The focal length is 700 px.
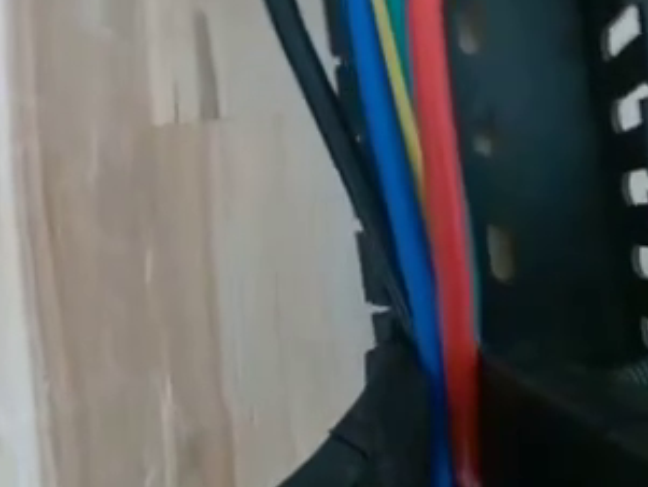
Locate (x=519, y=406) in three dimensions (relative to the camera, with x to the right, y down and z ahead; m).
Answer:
(0.023, 0.019, 0.080)

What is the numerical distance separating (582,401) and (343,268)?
103mm

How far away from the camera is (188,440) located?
17.7 cm

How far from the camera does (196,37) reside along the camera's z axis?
7.04 inches

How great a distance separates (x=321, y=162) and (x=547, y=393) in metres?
0.11

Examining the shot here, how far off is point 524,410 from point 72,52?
0.507 feet

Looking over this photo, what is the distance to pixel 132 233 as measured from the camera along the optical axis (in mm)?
181

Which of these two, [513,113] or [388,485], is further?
[513,113]

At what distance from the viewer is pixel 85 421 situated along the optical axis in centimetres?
18.3

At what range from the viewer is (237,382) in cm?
17.4

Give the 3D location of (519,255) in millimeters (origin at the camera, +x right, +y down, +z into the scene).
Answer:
(43, 3, 151)

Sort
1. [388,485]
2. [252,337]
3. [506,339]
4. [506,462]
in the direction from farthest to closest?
[252,337], [506,339], [506,462], [388,485]

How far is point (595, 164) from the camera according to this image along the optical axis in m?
0.15

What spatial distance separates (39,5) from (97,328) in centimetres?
8.5

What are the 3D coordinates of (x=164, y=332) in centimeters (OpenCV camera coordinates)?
(-4.0, 2.2, 17.9)

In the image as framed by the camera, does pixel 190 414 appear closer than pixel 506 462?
No

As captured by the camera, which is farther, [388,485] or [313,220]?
[313,220]

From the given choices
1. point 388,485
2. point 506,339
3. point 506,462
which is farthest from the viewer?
point 506,339

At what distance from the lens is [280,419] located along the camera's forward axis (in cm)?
17.2

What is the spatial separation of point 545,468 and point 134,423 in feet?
0.43

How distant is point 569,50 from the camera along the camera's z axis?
15.5 centimetres

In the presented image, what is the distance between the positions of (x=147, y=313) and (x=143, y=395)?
0.02 meters

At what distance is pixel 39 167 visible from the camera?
18.7 cm
